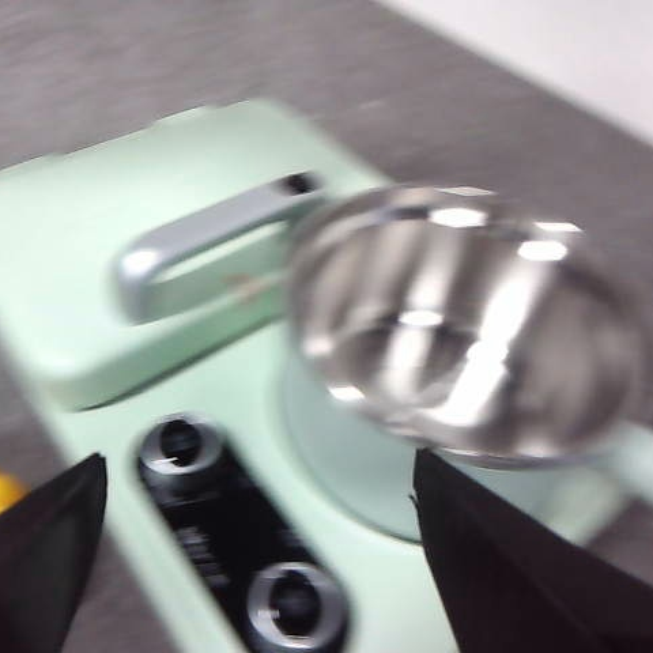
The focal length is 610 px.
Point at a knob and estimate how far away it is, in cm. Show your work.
Location: (295, 604)
Opposite edges: (248, 607), (344, 607)
Apparent span = 344 - 248 = 96 px
Physical span ≈ 4.1 cm
Depth = focal length * physical span / apparent span = 610 * 4.1 / 96 = 26.1 cm
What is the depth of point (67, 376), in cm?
30.2
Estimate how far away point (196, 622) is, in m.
0.256
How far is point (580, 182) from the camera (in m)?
0.564
